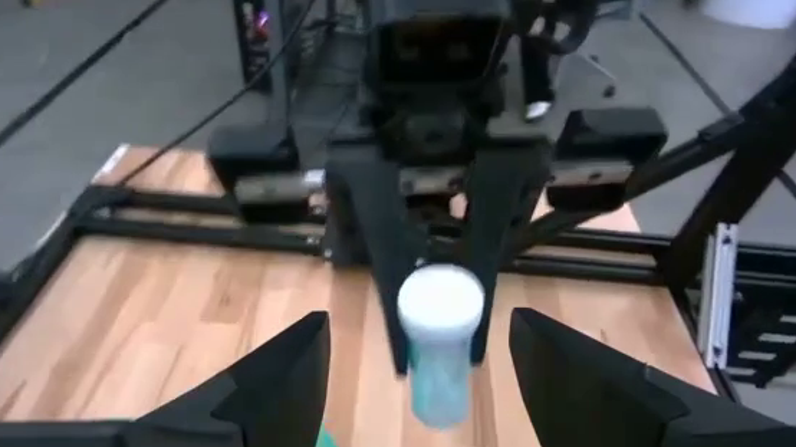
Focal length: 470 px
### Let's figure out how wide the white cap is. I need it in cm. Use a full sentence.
Width-wise, the white cap comes in at 2.6 centimetres.

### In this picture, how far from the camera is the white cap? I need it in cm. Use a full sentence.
From where the picture was taken, the white cap is about 14.3 centimetres away.

